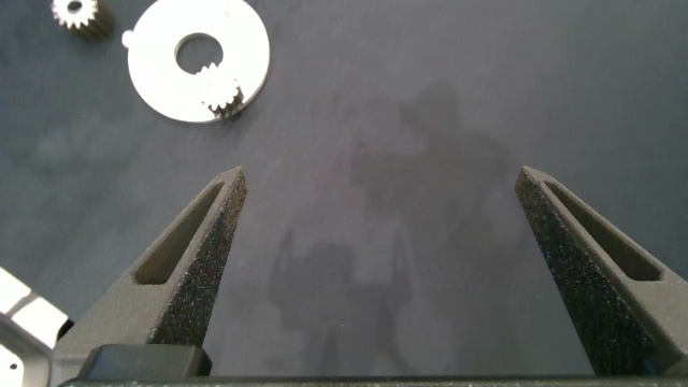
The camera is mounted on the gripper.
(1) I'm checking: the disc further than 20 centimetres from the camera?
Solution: Yes
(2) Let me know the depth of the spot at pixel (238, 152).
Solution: 34.4 centimetres
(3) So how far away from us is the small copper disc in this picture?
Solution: I can't tell, because I don't see any small copper disc.
